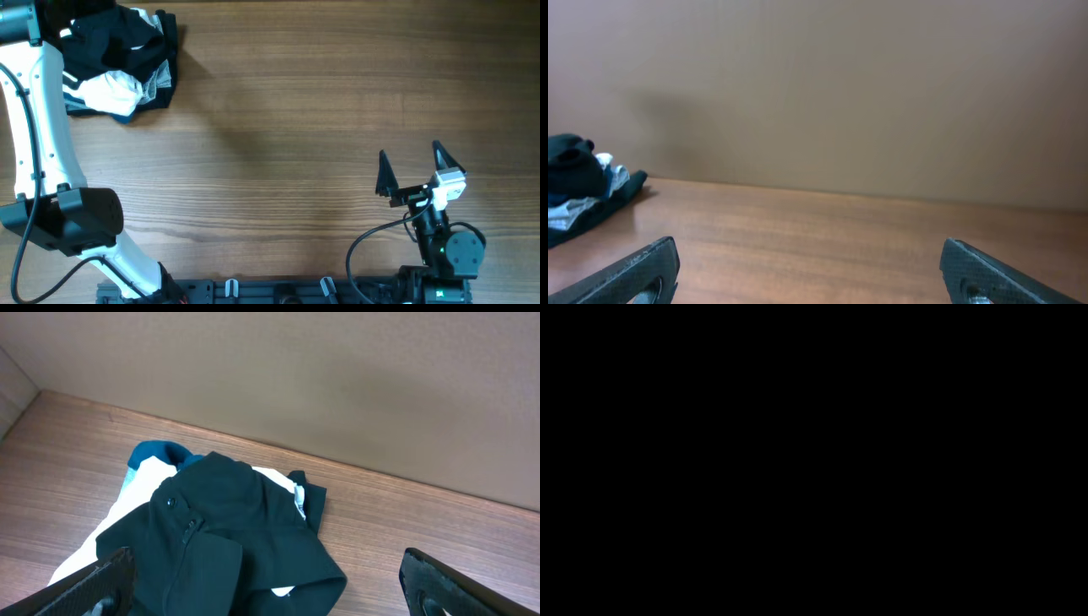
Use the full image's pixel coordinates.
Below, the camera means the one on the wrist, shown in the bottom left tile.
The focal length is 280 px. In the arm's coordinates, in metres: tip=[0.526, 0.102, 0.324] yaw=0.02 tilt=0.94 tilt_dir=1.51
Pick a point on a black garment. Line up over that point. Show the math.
Black garment: at (219, 522)
Going straight down, the gripper lands at: (247, 589)
Offset right in the picture ~ -0.033 m
Offset up in the picture ~ 0.063 m
Picture right, in the arm's axes = (cos(yaw), sin(yaw)) = (cos(0.02), sin(0.02)) = (1.000, 0.020)
Picture up, in the arm's axes = (-sin(yaw), cos(yaw)) = (-0.020, 1.000)
Move = offset right * picture right + offset up * picture up = -0.033 * (1.000, 0.020) + 0.063 * (-0.020, 1.000) = (-0.034, 0.062) m
New position = tip + move = (0.526, 0.102) + (-0.034, 0.062) = (0.492, 0.164) m
Distance to move = sqrt((-0.034)**2 + 0.062**2) = 0.071 m
Lined up already (within 0.02 m)? 0.071 >= 0.02, so no
